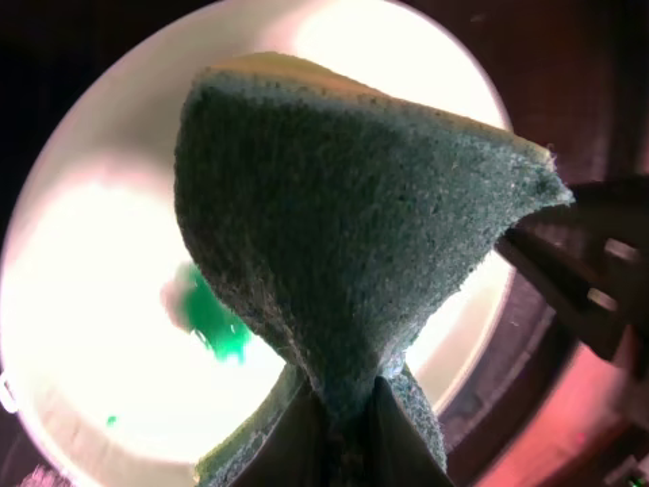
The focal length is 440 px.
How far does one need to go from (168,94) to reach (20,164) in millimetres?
42

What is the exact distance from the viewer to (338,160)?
0.074m

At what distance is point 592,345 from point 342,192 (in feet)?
0.441

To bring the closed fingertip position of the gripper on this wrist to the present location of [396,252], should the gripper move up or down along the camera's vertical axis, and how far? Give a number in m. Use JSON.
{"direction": "up", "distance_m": 0.032}

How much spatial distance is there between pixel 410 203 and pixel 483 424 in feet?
0.780

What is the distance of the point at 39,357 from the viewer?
0.129m

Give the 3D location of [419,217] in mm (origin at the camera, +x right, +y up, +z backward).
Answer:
(18, 5, -81)

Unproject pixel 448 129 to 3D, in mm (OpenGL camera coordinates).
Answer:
(22, 21, -78)

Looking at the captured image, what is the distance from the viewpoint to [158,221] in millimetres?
136

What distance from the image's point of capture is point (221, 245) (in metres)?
0.084

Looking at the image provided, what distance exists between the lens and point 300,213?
0.077 metres

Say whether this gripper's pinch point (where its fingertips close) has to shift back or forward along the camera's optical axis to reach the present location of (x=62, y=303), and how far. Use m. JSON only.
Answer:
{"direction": "forward", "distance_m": 0.034}

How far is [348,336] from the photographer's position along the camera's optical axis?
82mm

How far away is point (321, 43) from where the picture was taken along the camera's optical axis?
5.72 inches

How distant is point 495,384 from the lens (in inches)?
10.24

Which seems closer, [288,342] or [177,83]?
[288,342]

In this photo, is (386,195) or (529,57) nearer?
(386,195)

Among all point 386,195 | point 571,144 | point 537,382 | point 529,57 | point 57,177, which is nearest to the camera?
point 386,195

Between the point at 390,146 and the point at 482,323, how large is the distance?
173mm

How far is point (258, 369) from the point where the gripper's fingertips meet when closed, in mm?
79

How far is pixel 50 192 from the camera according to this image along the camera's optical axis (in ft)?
0.391

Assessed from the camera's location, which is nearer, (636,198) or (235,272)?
(235,272)

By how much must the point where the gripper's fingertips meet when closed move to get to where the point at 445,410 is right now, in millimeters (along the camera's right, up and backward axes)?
(65, -60, -148)

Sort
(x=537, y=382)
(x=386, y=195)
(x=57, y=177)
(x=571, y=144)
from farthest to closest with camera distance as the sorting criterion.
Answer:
(x=537, y=382) → (x=571, y=144) → (x=57, y=177) → (x=386, y=195)

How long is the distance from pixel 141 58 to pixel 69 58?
1.7cm

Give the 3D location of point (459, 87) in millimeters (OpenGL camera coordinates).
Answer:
(55, 64, -177)

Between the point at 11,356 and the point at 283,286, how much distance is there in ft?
0.310
